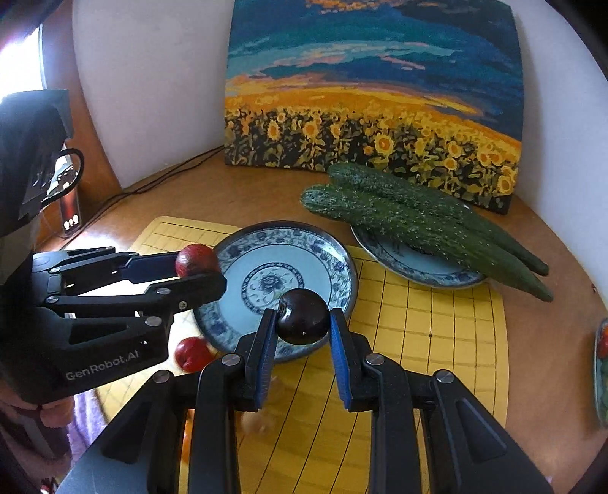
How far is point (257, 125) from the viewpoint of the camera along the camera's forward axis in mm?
338

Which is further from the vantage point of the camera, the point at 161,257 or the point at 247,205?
the point at 247,205

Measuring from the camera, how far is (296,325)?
0.349 ft

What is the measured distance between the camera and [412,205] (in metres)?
0.206

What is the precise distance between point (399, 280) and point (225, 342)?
161mm

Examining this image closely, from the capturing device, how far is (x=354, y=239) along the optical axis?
0.804 feet

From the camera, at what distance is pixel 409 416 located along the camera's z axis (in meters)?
0.049

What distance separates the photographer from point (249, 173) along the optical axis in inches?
14.48

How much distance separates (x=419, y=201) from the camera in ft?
0.660

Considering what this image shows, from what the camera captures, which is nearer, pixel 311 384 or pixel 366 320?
pixel 311 384

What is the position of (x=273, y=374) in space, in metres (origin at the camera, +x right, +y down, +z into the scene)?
(-0.023, 0.090, 0.157)

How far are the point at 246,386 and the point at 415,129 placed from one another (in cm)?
33.9

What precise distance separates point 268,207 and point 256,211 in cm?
1.6

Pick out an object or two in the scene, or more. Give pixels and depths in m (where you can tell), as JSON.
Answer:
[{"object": "sunflower painting", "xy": [372, 110], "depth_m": 0.271}, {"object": "phone", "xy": [70, 212]}, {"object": "dark plum", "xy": [303, 316], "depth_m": 0.107}]

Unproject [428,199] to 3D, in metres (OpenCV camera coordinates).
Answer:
(0.119, -0.054, 0.198)

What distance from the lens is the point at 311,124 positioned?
12.22 inches

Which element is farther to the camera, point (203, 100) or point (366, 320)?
point (203, 100)

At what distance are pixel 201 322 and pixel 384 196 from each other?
20.9 centimetres
